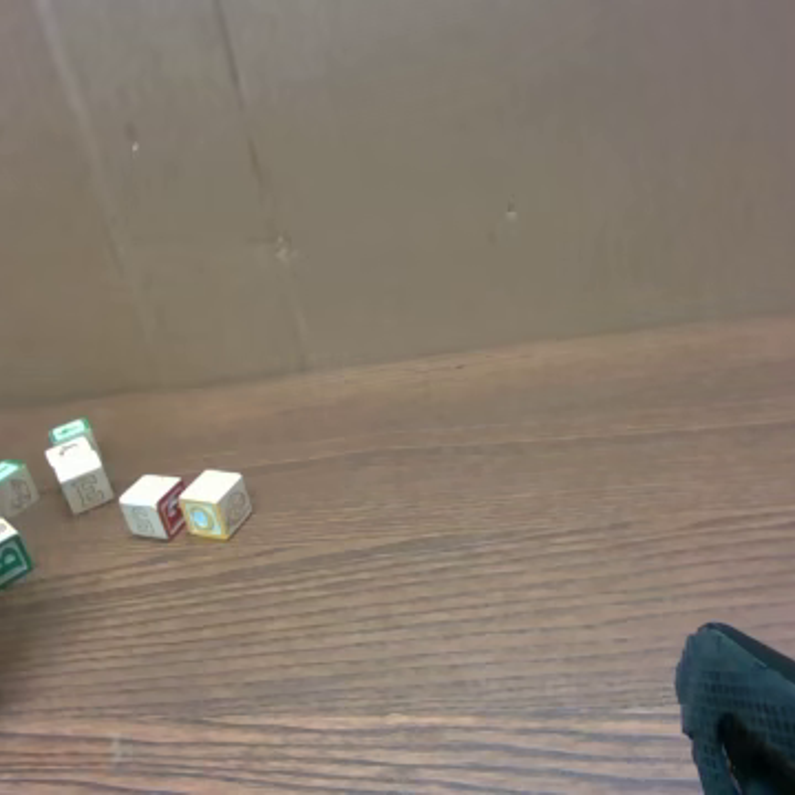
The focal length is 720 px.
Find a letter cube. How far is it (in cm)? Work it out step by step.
Pixel: (215, 500)
Endpoints: (190, 530), (241, 479)
Size in pixels = sqrt((241 - 190)^2 + (530 - 479)^2) = 72 px
Physical size: about 4.6 cm
Depth = focal length * physical size / size in pixels = 720 * 4.6 / 72 = 46.0 cm
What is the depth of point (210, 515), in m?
0.438
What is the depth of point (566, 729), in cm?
27.9
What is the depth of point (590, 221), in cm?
56.0
